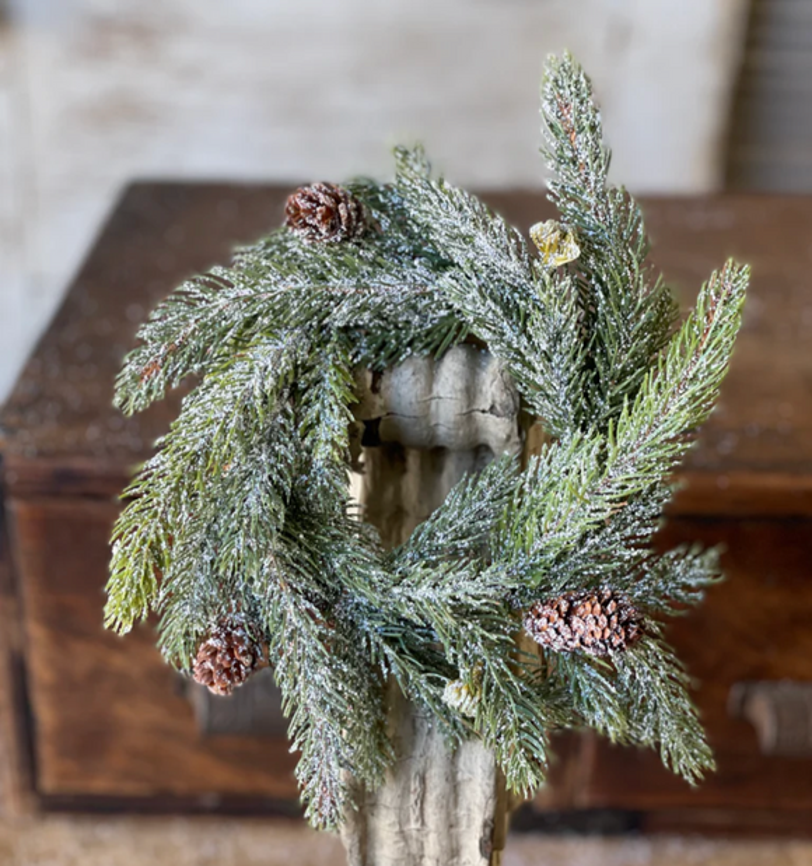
Looking at this picture, how long is the pine cone seen at [585, 623]? Tell me briefly.
Approximately 38 mm.
The pine cone seen at [585, 623] — how wide is it in reality? Tell me briefly.
20 mm
Width of the evergreen wreath seen at [493, 536] please. Tell me briefly.
About 268 mm across.
